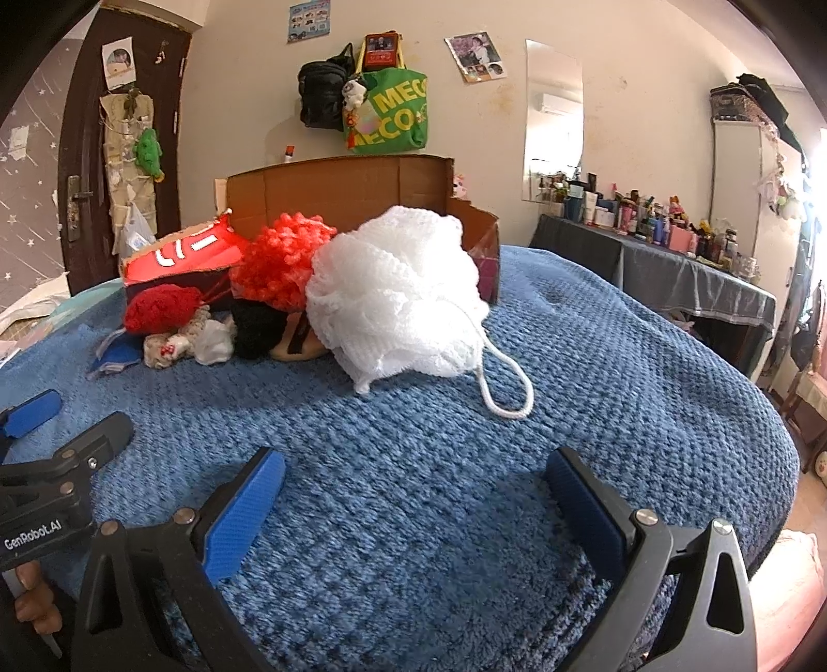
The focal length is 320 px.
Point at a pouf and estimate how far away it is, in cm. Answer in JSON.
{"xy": [398, 294], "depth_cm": 12.8}
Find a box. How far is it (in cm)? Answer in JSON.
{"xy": [336, 191], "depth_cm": 41.0}
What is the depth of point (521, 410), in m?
0.132
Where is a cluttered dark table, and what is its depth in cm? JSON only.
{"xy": [672, 269], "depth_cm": 71.8}
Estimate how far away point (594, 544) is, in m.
0.066
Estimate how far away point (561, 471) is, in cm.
9.2
